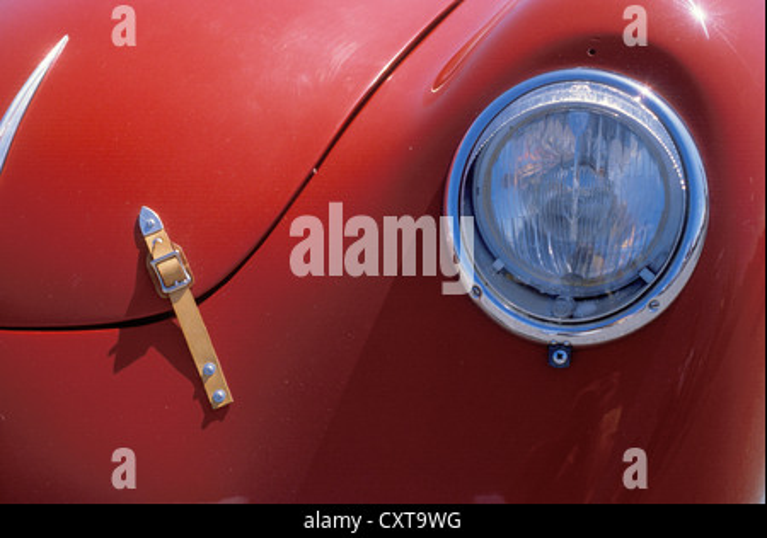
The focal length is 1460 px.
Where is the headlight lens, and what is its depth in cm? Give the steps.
Pixel: (576, 203)
Opposite edges: (549, 339), (604, 74)
Apparent size = sqrt((604 - 549)^2 + (339 - 74)^2) = 271 px
Actual size: about 21.5 cm
Distance from the camera = focal length * actual size / apparent size = 1460 * 21.5 / 271 = 115.8 cm
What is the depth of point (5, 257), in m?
1.239
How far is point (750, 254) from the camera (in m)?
1.166
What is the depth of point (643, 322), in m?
1.173
